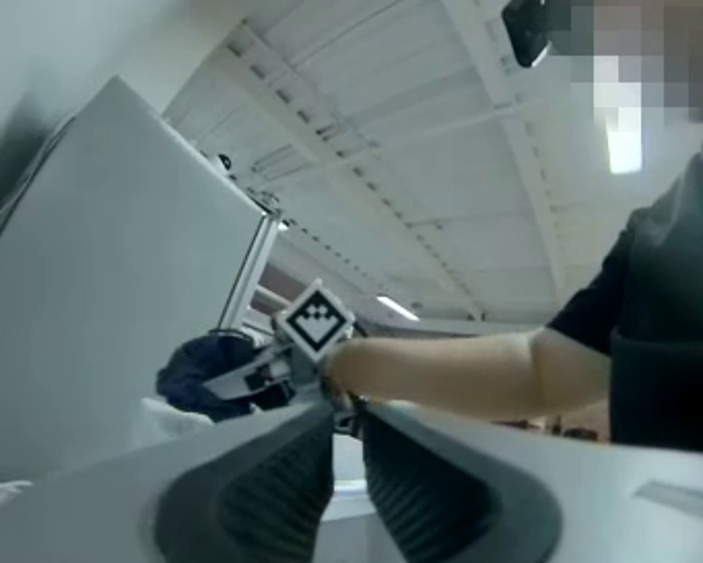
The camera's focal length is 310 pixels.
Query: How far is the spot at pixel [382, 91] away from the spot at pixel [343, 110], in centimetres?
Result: Best guess: 36.4 cm.
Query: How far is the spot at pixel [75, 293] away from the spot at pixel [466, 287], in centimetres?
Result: Best guess: 454.4 cm.
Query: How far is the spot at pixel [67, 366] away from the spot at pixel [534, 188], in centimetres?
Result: Best guess: 266.6 cm.
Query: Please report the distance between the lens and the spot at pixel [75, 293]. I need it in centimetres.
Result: About 44.8 cm from the camera.
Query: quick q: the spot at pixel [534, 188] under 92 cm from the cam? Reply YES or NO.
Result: NO.
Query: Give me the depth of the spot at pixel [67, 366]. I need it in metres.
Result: Roughly 0.439 m from the viewpoint.
